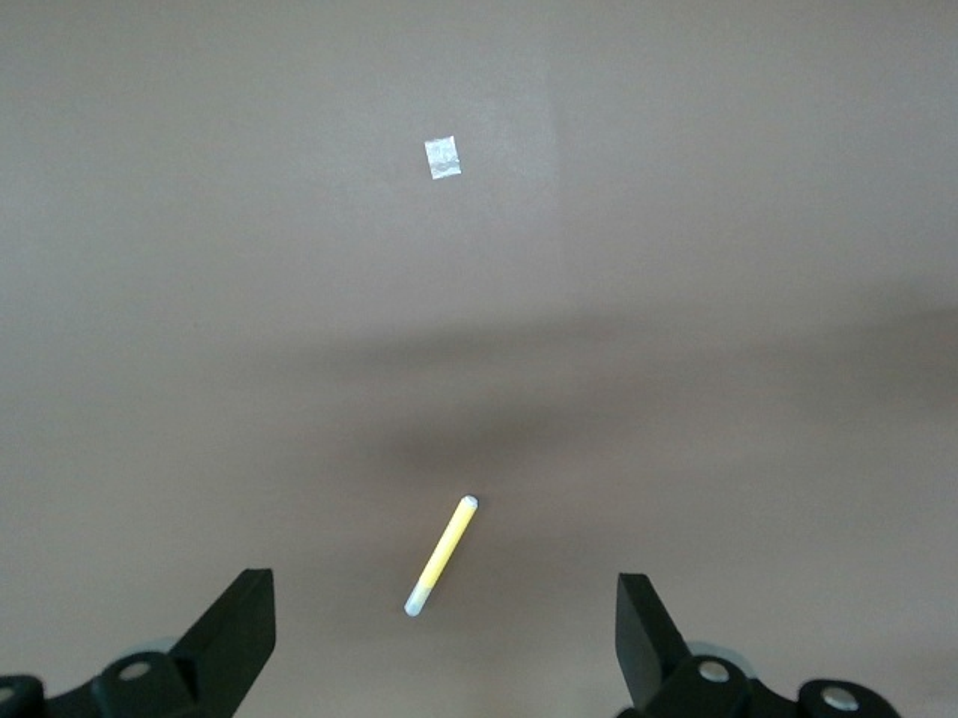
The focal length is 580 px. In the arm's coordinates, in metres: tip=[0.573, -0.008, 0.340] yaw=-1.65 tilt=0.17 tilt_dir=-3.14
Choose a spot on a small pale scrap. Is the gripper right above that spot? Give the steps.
Small pale scrap: at (440, 150)
Going straight down, the gripper lands at: (465, 336)
Offset right in the picture ≈ -0.016 m
Offset up in the picture ≈ 0.152 m
Picture right, in the arm's axes = (cos(yaw), sin(yaw)) = (cos(-1.65), sin(-1.65)) = (-0.079, -0.997)
Picture up, in the arm's axes = (-sin(yaw), cos(yaw)) = (0.997, -0.079)
Move = offset right × picture right + offset up × picture up = -0.016 × (-0.079, -0.997) + 0.152 × (0.997, -0.079) = (0.153, 0.004) m
Target = tip + move = (0.573, -0.008) + (0.153, 0.004) = (0.726, -0.004) m
Distance to move = √(0.153² + 0.004²) = 0.153 m
Lined up (within 0.02 m)? 0.153 ≥ 0.02, so no
